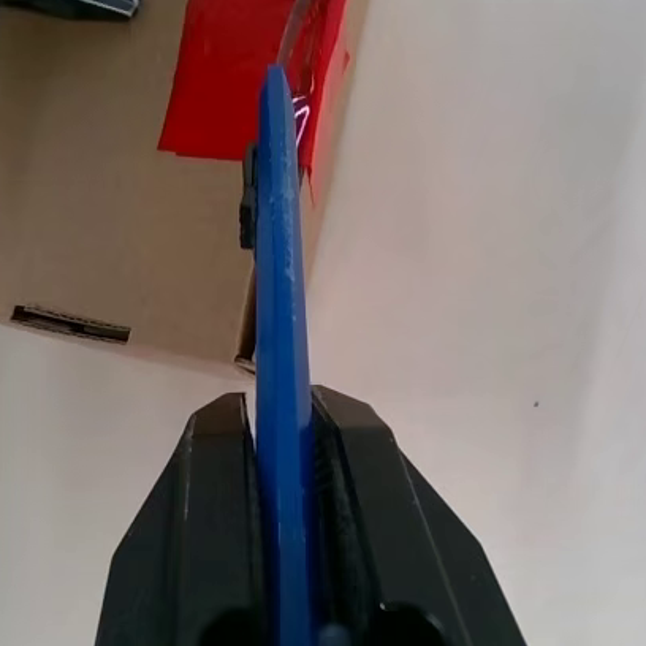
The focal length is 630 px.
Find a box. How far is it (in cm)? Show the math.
Pixel: (87, 235)
Edge pixels: (88, 341), (129, 22)
Apparent span = √((129 − 88)² + (341 − 22)²) = 322 px
Actual span ≈ 8.0 cm
Distance from the camera = focal length × actual span / apparent span = 630 × 8.0 / 322 = 15.7 cm
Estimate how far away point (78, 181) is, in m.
0.154
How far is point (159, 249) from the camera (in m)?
0.147
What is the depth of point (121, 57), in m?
0.154
